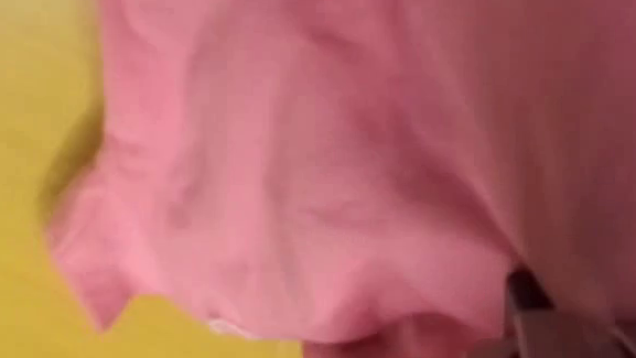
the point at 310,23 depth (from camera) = 0.239 meters.
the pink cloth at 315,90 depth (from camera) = 0.247 meters.
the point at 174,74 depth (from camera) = 0.257 meters.
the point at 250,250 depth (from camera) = 0.283 meters.
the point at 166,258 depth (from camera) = 0.300 meters.
